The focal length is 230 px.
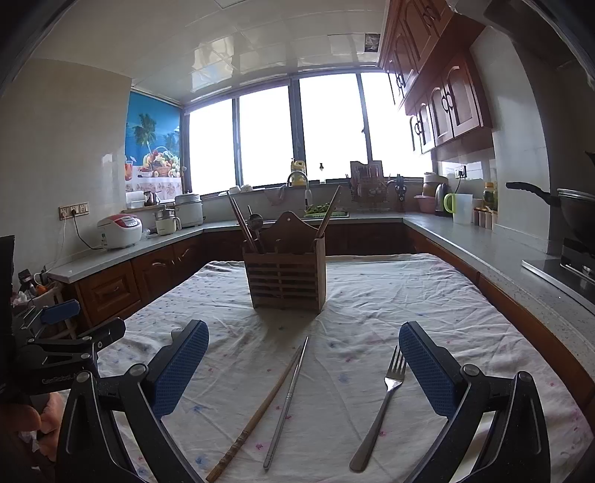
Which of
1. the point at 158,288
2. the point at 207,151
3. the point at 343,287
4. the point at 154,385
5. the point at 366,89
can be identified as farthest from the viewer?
the point at 207,151

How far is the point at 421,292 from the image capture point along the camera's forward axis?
1.462 ft

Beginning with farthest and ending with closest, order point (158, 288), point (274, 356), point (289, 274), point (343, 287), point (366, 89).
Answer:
point (366, 89) → point (158, 288) → point (343, 287) → point (289, 274) → point (274, 356)

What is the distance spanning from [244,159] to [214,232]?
3.386 feet

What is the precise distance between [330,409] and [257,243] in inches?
13.44

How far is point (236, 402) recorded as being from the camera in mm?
215

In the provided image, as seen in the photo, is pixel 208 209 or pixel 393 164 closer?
pixel 393 164

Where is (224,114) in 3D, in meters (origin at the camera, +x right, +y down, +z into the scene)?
(-0.867, -1.550, 2.087)

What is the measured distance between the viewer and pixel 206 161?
7.425 feet

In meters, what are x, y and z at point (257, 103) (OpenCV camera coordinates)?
(-0.471, -1.602, 2.014)

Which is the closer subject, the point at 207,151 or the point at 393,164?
the point at 393,164

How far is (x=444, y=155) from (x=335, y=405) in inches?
76.93

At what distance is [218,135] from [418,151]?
79.85 inches

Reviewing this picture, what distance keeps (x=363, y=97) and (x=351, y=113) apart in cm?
22.1

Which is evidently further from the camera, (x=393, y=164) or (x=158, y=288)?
(x=393, y=164)

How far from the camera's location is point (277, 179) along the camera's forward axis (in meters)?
2.18

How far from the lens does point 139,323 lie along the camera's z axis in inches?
15.06

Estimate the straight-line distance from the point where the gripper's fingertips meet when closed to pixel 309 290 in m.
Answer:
0.28

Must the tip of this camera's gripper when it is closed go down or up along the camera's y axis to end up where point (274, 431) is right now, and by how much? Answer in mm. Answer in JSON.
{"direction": "down", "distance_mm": 140}

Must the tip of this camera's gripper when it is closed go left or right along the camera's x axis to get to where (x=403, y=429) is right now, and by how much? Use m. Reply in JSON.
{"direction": "right", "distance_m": 0.097}

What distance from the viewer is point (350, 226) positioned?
140.6 cm

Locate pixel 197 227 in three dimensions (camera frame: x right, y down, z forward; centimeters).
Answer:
(-87.4, -22.8, 176.0)

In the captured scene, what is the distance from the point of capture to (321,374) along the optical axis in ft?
0.85

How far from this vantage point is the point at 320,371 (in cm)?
26.4

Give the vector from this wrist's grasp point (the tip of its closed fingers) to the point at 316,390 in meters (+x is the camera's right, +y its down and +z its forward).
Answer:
(0.015, 0.121, 0.104)

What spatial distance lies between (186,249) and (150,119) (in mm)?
1517

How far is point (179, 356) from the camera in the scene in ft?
0.25
